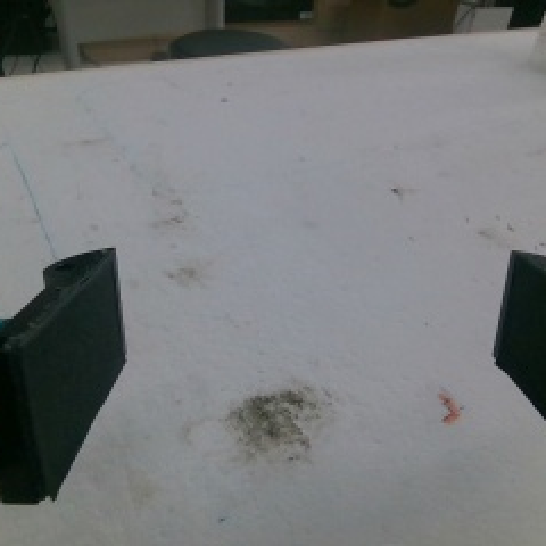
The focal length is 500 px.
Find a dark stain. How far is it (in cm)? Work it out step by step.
Pixel: (271, 419)
Endpoints: (228, 424), (310, 424)
Size in pixels = 310 − 228 = 82 px
Actual size ≈ 2.5 cm
Depth = focal length × actual size ÷ size in pixels = 500 × 2.5 ÷ 82 = 15.2 cm
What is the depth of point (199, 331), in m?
0.176
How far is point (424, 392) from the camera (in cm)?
16.1
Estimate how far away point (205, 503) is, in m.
0.128
